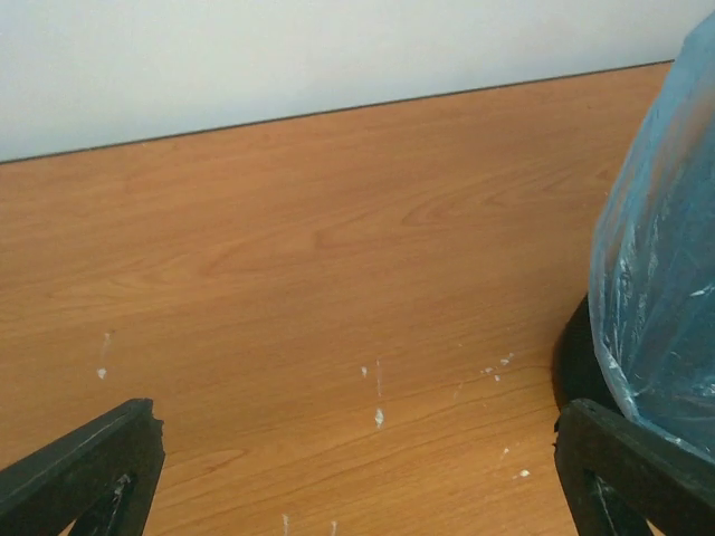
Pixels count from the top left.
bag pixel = (658,280)
